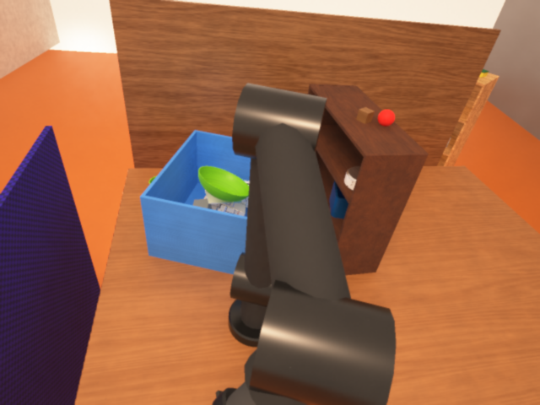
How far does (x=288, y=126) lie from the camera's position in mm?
469

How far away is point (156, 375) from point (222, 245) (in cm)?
34.2

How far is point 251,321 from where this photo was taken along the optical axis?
33.06 inches

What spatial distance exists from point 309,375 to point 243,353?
0.586 meters

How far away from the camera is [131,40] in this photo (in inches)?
49.65

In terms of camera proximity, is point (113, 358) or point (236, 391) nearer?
point (236, 391)

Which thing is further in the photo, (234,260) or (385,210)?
(234,260)

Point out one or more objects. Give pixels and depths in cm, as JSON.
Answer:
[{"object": "ball", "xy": [386, 117], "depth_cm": 90.1}, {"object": "cube", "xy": [365, 115], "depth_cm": 91.7}, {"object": "bowl", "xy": [223, 183], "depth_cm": 113.2}]

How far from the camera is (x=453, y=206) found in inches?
55.76

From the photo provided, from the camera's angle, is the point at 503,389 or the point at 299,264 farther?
the point at 503,389

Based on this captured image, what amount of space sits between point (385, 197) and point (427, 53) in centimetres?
94.3

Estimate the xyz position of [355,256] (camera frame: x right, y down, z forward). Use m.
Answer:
(0.248, 0.157, 1.018)

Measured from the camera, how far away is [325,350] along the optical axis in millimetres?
302

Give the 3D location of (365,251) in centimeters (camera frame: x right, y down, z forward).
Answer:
(27.5, 14.2, 101.3)

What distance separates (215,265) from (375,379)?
758 mm

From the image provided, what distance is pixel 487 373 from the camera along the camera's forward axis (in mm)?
866

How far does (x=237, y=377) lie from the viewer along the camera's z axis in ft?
2.598

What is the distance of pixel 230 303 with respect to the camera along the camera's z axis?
0.943m
